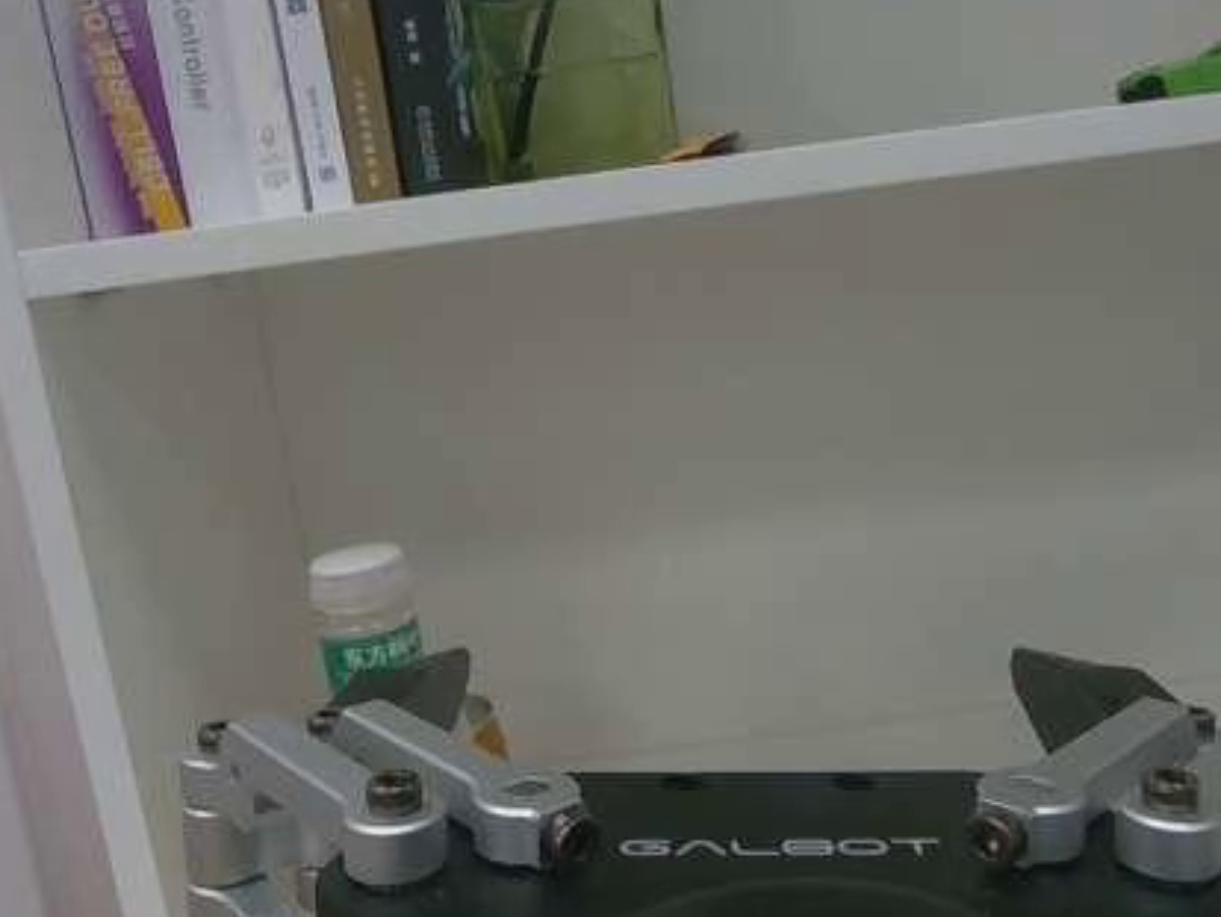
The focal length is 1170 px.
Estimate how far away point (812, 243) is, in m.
0.670
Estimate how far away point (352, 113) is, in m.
0.471
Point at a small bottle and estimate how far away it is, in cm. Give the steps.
Pixel: (361, 582)
Edges: (318, 624), (413, 605)
Span in pixels = √((413 - 318)² + (624 - 605)²) = 97 px
Physical span ≈ 3.9 cm
Distance = focal length · physical span / span in pixels = 1170 · 3.9 / 97 = 47.0 cm
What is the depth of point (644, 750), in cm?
72.1
